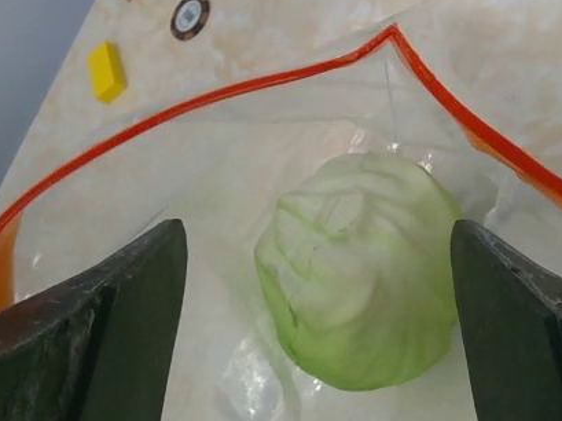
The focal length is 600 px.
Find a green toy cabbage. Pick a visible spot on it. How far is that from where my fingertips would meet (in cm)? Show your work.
Where the fingertips would meet: at (319, 232), depth: about 14.9 cm
Green toy cabbage: at (353, 242), depth: about 22.0 cm
Ahead = object depth - fingertip depth = 22.0 - 14.9 = 7.1 cm
Right of the fingertips: about 1.1 cm
Down from the fingertips: about 1.4 cm
Total distance = sqrt(ahead^2 + right^2 + down^2) = sqrt(7.1^2 + 1.1^2 + 1.4^2) = 7.3 cm
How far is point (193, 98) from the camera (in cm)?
43.3
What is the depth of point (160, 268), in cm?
12.1
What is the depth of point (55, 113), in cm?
53.0
